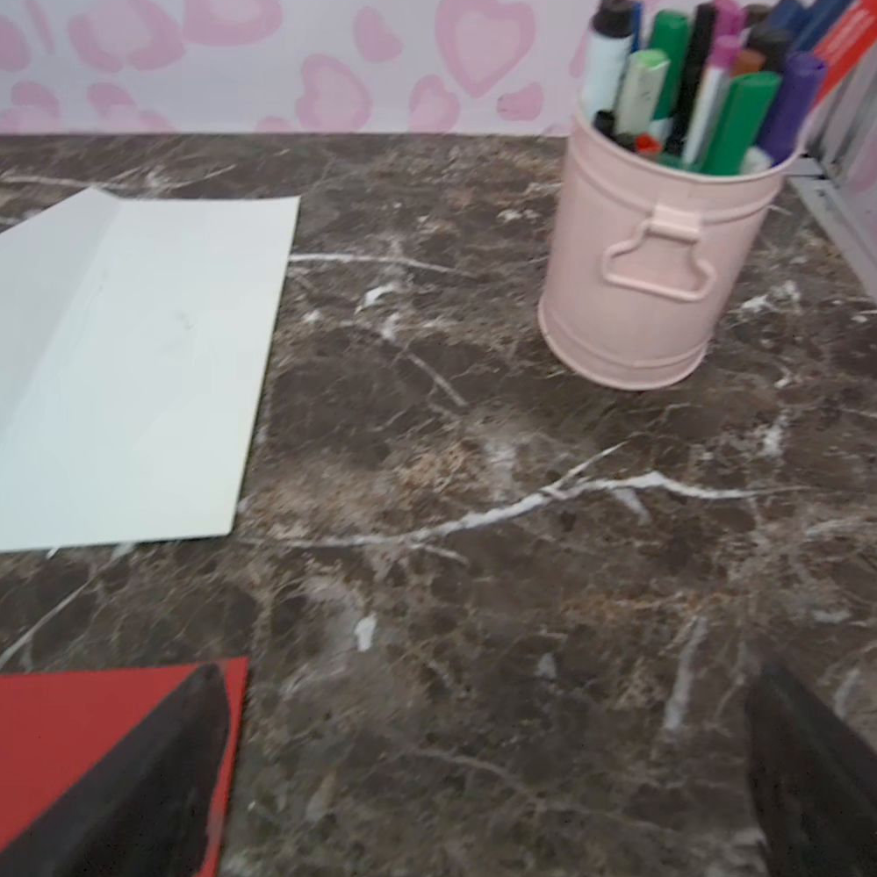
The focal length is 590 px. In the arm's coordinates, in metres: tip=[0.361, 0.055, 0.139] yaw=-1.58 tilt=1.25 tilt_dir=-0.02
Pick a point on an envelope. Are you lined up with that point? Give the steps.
Envelope: pixel (89, 334)
Going straight down, the gripper lands at: (473, 841)
Offset right in the picture ~ -0.201 m
Offset up in the picture ~ 0.191 m
Picture right, in the arm's axes = (cos(yaw), sin(yaw)) = (cos(-1.58), sin(-1.58)) = (-0.009, -1.000)
Picture up, in the arm's axes = (-sin(yaw), cos(yaw)) = (1.000, -0.009)
Move = offset right * picture right + offset up * picture up = -0.201 * (-0.009, -1.000) + 0.191 * (1.000, -0.009) = (0.193, 0.199) m
Goal = tip + move = (0.361, 0.055) + (0.193, 0.199) = (0.554, 0.254) m
Distance to move = sqrt(0.193**2 + 0.199**2) = 0.277 m
Lined up (within 0.02 m)? 0.277 >= 0.02, so no
